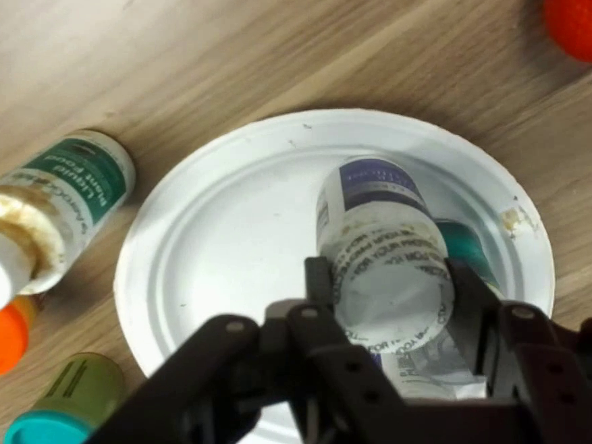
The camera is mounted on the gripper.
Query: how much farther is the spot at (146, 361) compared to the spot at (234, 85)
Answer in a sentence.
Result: Relative to the spot at (234, 85), the spot at (146, 361) is further back by 0.054 metres.
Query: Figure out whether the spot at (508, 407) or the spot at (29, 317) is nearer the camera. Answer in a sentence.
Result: Comparing how far the spot at (29, 317) and the spot at (508, 407) are from the camera, the nearer is the spot at (508, 407).
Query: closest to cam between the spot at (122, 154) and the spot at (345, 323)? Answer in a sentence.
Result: Of the spot at (345, 323) and the spot at (122, 154), the one nearer the lens is the spot at (345, 323).
